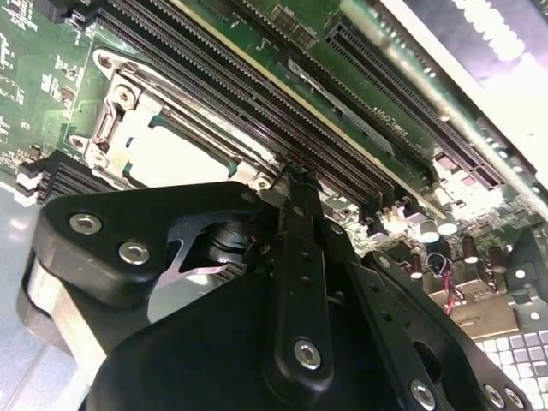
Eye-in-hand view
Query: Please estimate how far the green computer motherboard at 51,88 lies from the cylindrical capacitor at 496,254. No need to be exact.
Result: 22 centimetres.
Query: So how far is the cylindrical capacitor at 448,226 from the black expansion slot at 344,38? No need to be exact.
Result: 10 centimetres.
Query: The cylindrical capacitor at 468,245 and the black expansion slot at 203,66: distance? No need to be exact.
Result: 15 centimetres.
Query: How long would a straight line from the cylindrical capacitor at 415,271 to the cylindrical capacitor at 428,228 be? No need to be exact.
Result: 3 centimetres.
